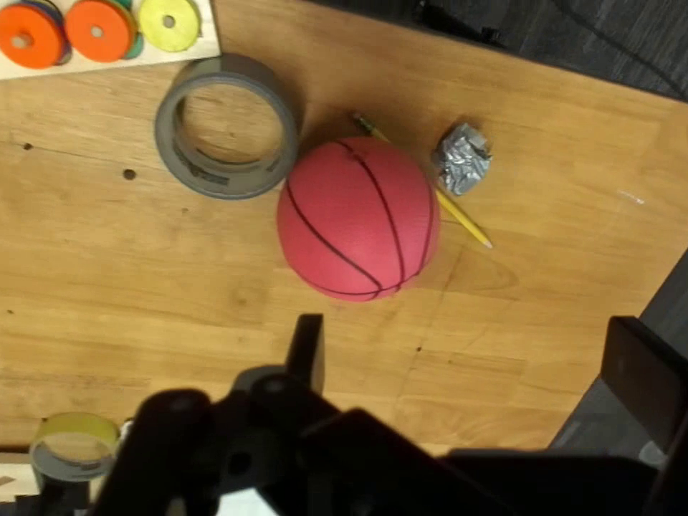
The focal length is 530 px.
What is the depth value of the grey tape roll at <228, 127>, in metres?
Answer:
Roughly 0.398 m.
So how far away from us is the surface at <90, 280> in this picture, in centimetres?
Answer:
Its depth is about 46.4 cm.
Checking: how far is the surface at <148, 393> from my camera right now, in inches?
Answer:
It's about 21.6 in away.
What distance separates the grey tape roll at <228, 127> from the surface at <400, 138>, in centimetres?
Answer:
Close to 13.3 cm.
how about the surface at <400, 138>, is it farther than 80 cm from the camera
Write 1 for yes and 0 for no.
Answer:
0
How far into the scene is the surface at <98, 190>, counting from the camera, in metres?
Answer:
0.419 m or so.
